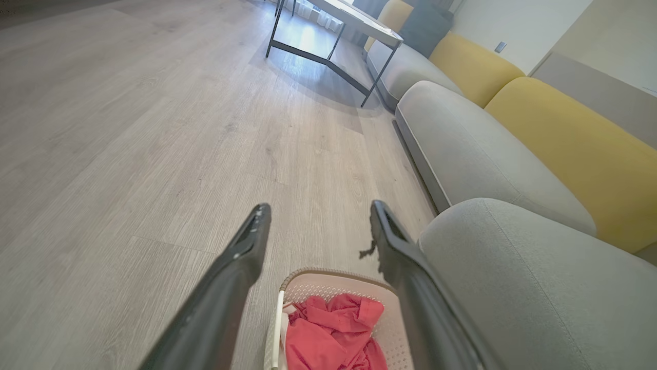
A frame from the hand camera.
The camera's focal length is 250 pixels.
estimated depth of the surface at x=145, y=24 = 130.9 centimeters
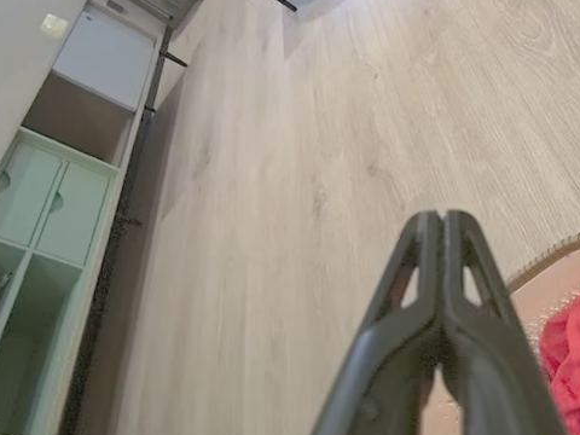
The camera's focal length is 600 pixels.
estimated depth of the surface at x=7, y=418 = 185.4 centimeters
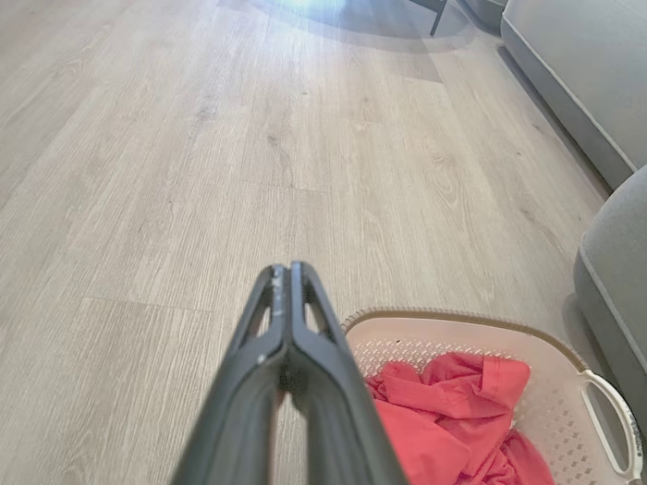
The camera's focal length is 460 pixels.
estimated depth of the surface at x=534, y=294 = 80.4 centimeters
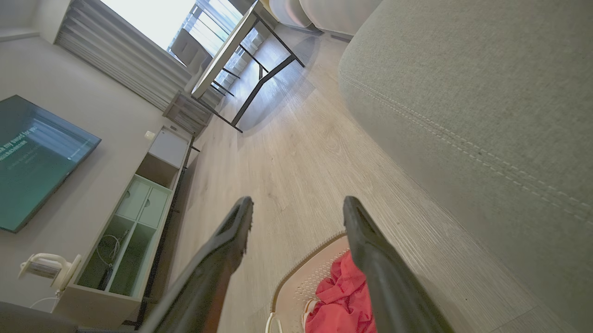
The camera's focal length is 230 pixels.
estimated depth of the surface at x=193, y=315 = 6.2 centimeters
